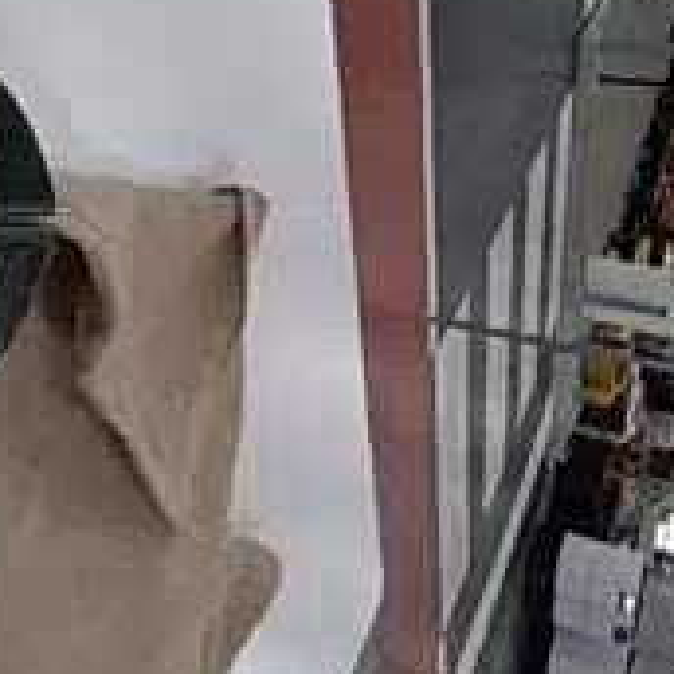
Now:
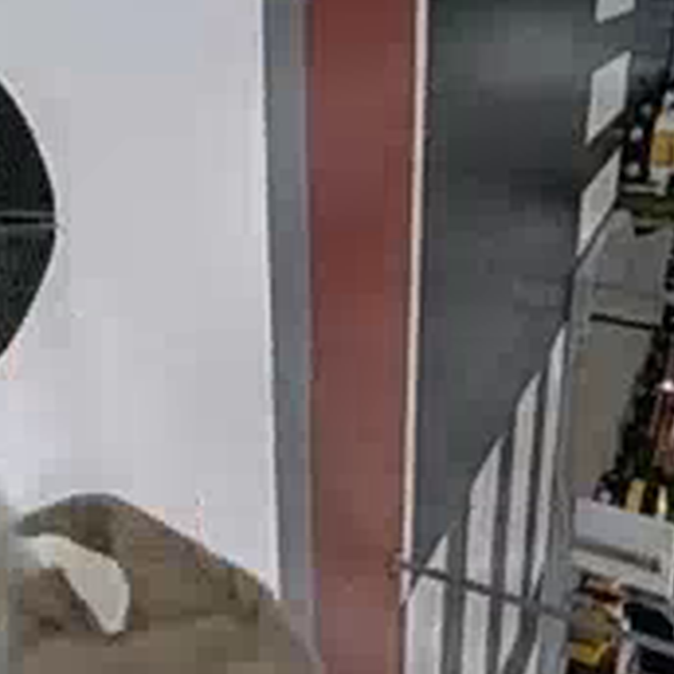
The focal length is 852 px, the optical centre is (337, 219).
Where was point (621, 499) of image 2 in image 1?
[628, 255]
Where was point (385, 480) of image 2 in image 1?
[408, 244]
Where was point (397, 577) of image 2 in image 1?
[426, 332]
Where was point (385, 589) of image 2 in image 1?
[416, 347]
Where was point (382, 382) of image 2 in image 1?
[398, 148]
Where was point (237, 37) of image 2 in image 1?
out of view
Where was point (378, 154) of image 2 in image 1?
out of view
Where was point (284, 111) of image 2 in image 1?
out of view
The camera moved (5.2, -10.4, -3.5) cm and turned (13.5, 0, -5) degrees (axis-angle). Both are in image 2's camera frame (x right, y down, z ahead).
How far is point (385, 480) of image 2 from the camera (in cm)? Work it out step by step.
Match in image 1: (408, 244)
Lens distortion: small
With the camera's turn undone = (408, 244) rotated by (-13.5, 0, 5) degrees = (399, 456)
Shift in y = 456 − 480 = -24 px
Pixels from centre = 456 − 219 = 237 px
Depth = (focal length × move down − pixels from centre × move ahead) / shift = (852 × (-10.4) − 237 × (-3.5)) / (-24) = (-8860.8 − (-829.5)) / (-24) = -8031.3 / (-24) = 334.6 cm
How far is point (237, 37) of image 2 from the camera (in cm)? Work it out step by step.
Match in image 1: out of view, so can't triangulate
Depth ≈ 55.2 cm
